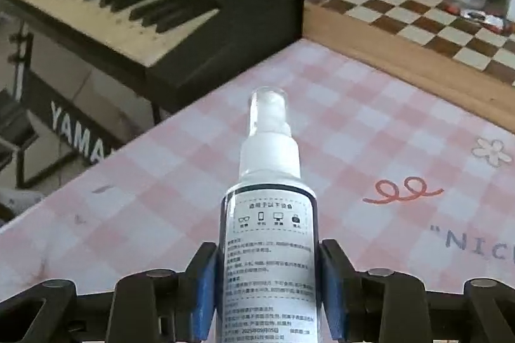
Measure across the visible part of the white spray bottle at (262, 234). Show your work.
Physical size: about 2.7 cm
Endpoints: (220, 234), (316, 234)
Size in the image = 316 - 220 = 96 px
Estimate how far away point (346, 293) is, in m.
0.098
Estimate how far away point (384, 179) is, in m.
0.358
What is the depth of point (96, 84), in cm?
127.5
